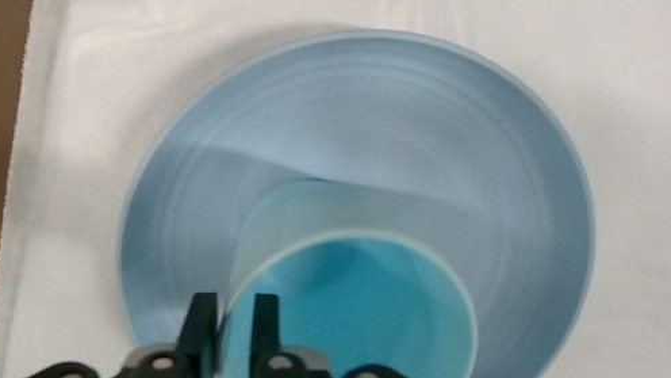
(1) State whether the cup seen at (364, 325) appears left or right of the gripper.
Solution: right
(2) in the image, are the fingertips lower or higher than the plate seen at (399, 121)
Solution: lower
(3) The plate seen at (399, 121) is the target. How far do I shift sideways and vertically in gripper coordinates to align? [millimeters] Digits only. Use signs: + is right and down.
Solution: (+66, -68)
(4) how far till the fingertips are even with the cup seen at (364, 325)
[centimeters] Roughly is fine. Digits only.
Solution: 4
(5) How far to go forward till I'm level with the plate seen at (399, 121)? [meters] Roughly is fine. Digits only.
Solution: 0.06
